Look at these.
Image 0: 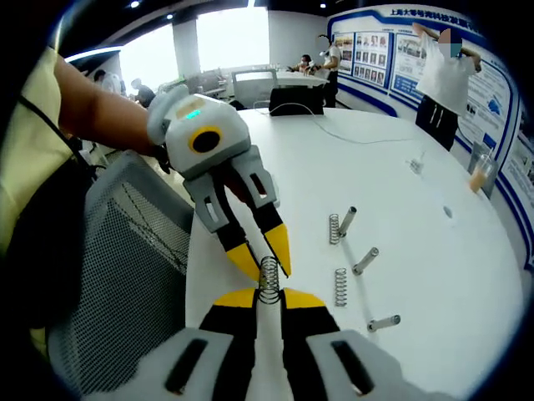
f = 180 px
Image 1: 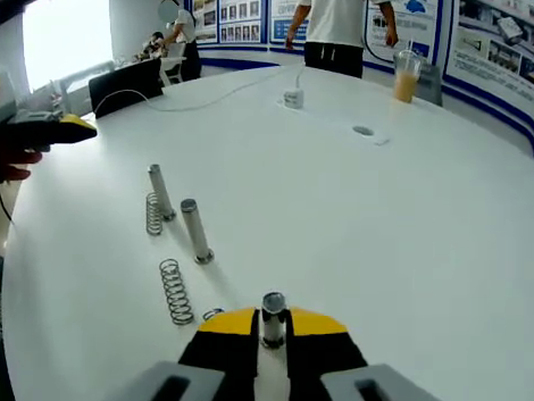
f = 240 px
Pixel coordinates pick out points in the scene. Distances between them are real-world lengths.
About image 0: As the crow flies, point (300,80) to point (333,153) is 1916 millimeters.
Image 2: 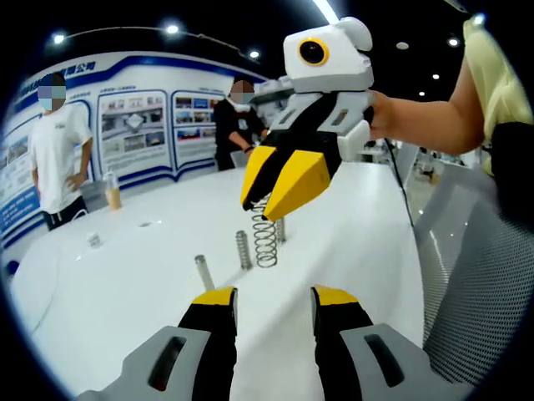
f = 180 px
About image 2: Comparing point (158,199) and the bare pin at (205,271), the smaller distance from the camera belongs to the bare pin at (205,271).
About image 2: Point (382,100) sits 135 millimeters from the camera.
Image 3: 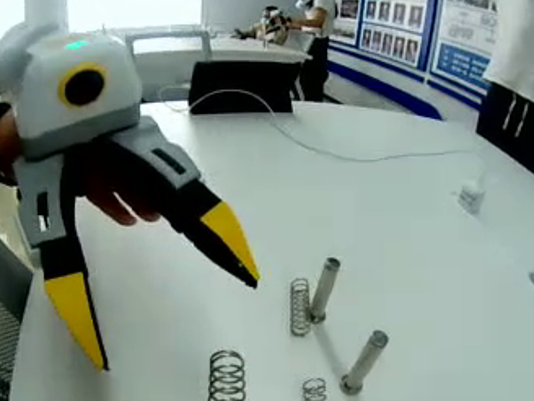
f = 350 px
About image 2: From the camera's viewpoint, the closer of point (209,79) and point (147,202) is point (147,202).
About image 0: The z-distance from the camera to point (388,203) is 309 millimeters.
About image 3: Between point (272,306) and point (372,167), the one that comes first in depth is point (272,306).
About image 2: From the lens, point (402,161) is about 996 millimeters away.
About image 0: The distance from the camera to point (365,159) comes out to 420 millimeters.
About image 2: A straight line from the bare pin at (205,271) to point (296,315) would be 110 millimeters long.
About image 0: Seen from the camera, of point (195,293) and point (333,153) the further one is point (333,153).
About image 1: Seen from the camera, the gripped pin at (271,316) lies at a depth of 105 millimeters.
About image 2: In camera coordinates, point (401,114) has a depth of 153 millimeters.
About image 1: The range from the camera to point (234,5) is 2616 millimeters.
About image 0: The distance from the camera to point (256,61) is 3302 millimeters.
